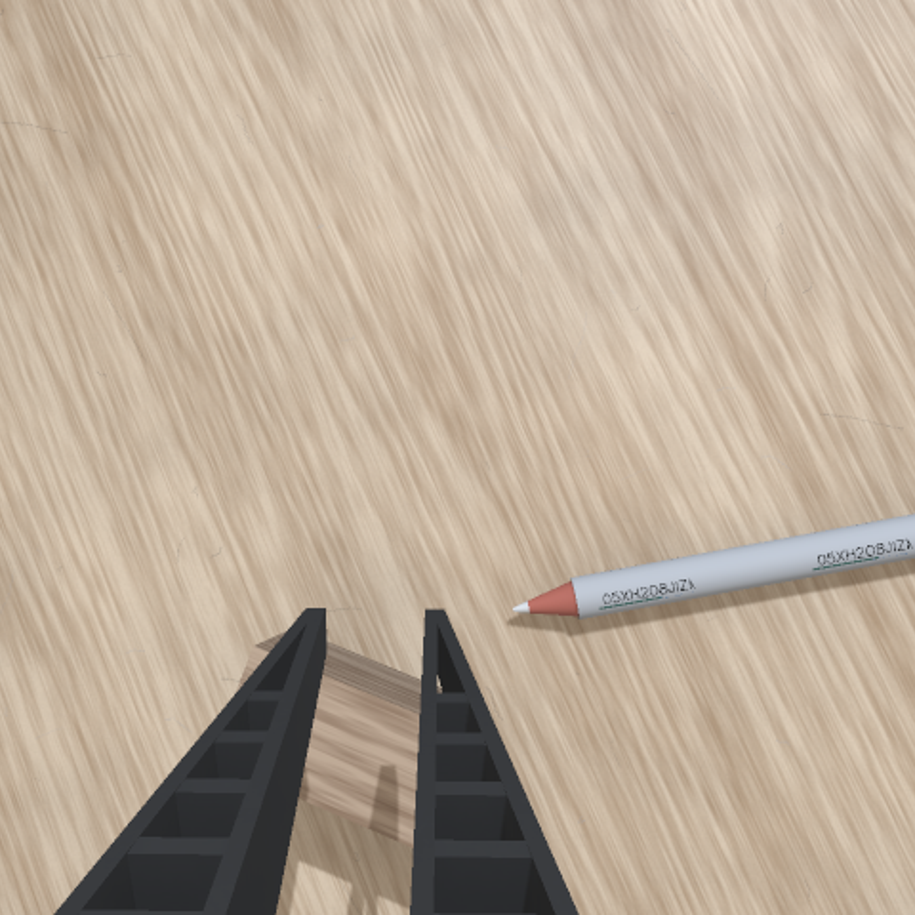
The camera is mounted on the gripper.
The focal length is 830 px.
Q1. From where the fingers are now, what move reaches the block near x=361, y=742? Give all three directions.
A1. 0.7 cm left, 4.9 cm down, 3.4 cm forward

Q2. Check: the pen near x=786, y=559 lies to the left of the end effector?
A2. no

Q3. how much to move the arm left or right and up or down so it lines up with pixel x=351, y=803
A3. 0.9 cm left, 6.1 cm down

